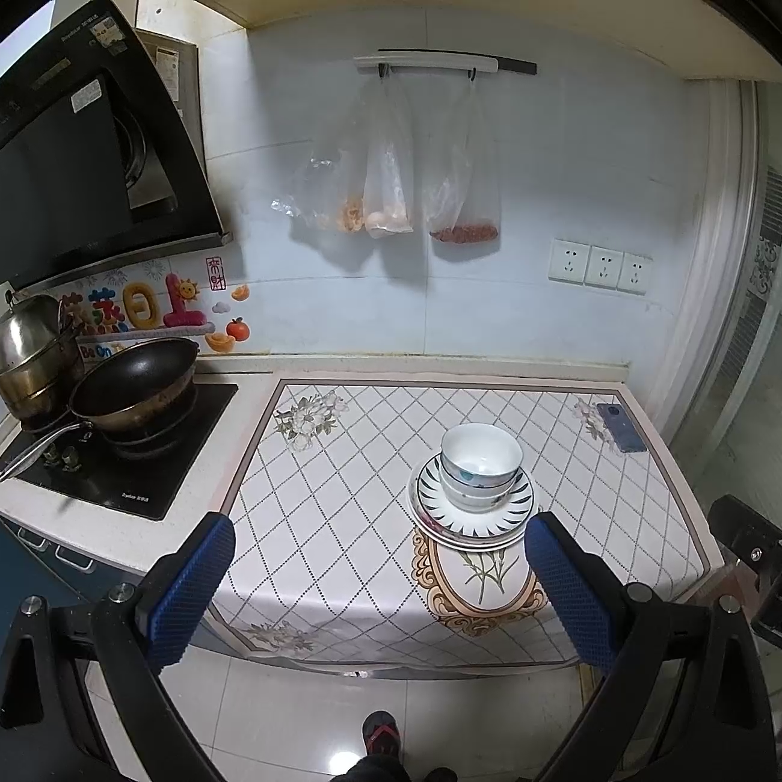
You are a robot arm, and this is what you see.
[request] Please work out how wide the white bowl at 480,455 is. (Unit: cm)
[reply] Looks like 11.4 cm.
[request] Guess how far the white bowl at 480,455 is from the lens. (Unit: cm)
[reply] It's roughly 52.7 cm from the lens.
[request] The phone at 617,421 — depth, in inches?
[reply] I'd estimate 27.4 in.
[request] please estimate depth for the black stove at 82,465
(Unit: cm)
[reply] About 62.0 cm from the camera.
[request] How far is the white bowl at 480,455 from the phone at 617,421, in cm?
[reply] It's about 41.4 cm.
